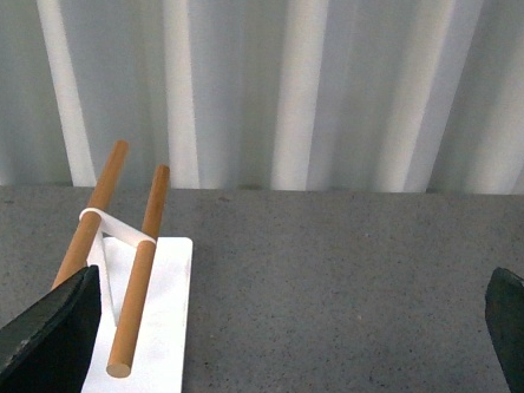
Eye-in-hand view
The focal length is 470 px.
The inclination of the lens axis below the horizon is 32 degrees.
